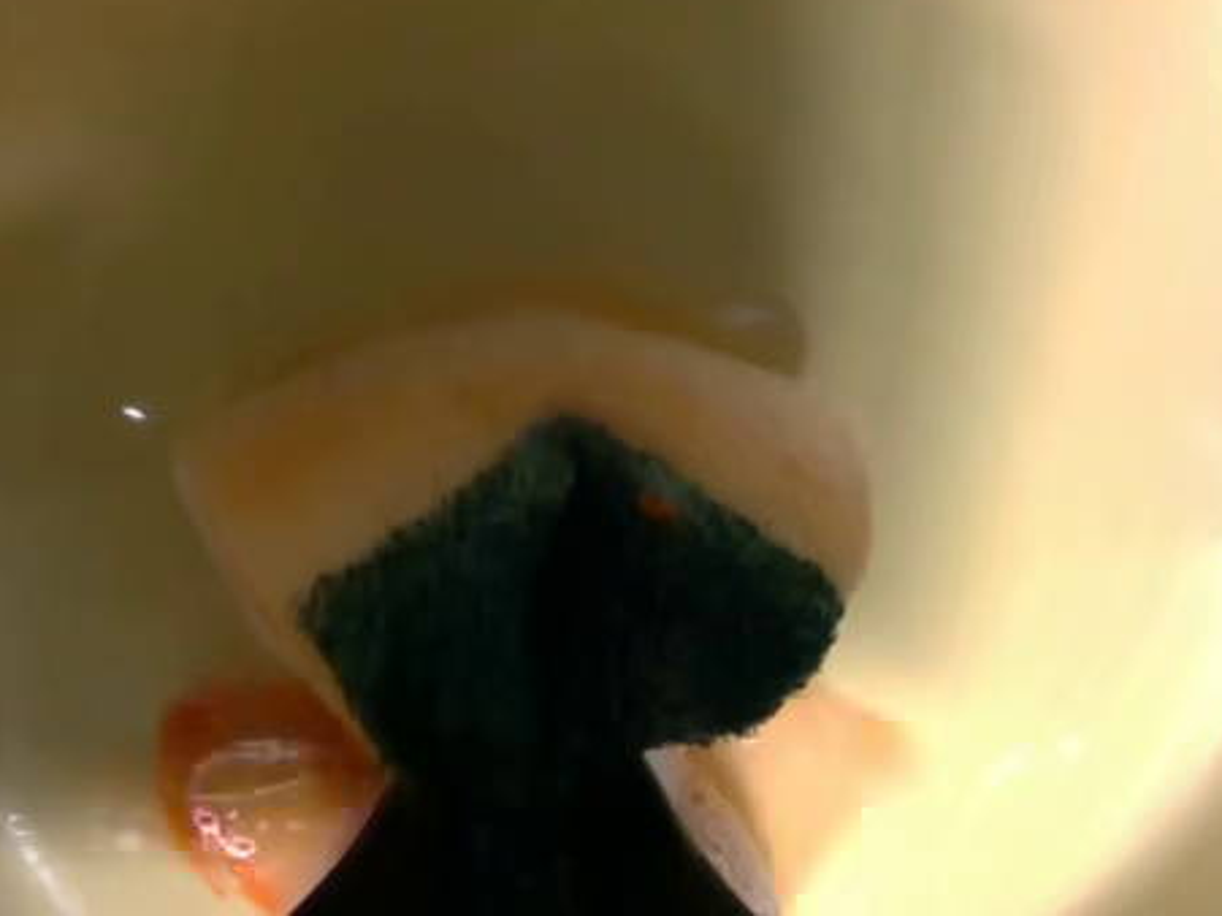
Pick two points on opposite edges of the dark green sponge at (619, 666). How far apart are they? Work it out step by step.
Physical size ~ 5.0 cm
Opposite edges: (331, 666), (816, 666)
Apparent size = 816 - 331 = 485 px
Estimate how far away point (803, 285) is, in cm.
9.2
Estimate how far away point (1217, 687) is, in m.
0.12
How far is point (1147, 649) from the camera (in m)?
0.12
